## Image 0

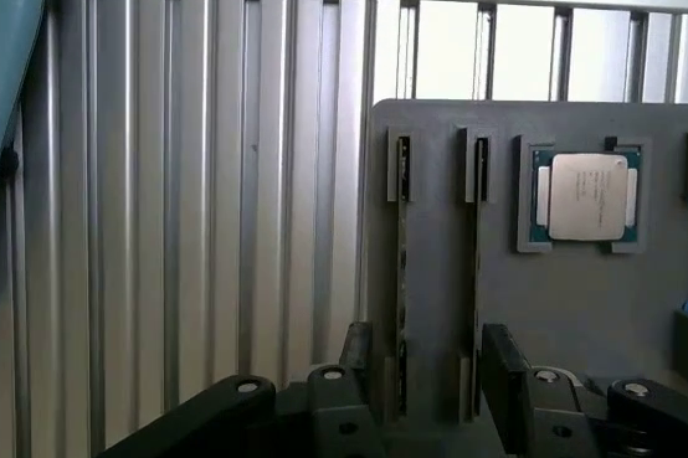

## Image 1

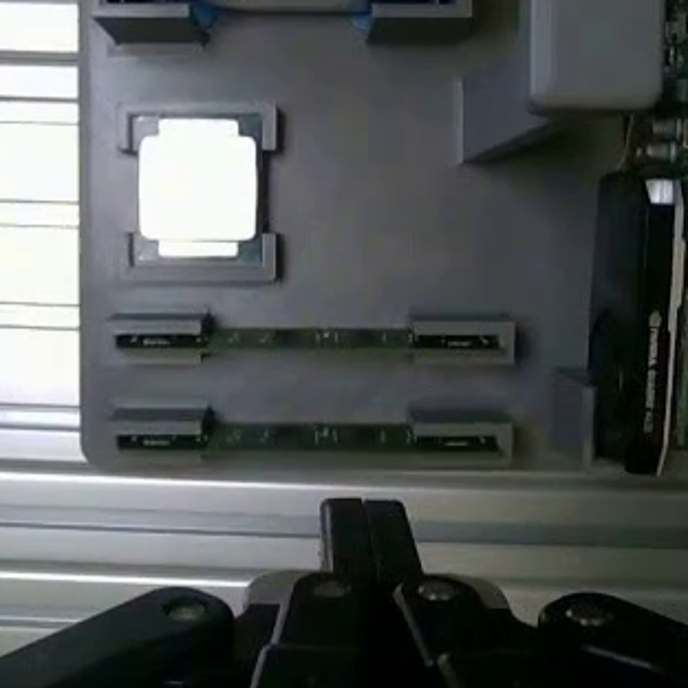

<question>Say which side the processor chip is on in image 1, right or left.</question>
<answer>left</answer>
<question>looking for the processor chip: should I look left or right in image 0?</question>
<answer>right</answer>
